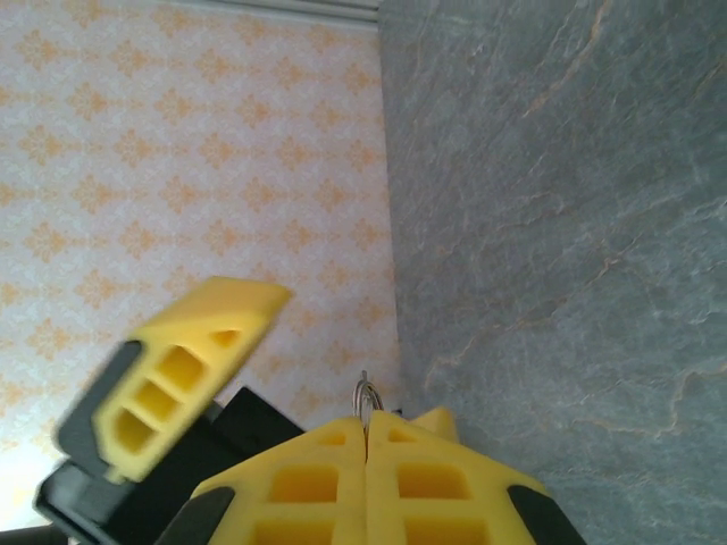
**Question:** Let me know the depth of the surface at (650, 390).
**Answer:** Around 31.2 cm.

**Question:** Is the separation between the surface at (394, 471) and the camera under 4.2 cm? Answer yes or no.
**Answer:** No.

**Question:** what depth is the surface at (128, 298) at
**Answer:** Around 67.9 cm.

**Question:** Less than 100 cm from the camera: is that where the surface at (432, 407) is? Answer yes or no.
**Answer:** Yes.

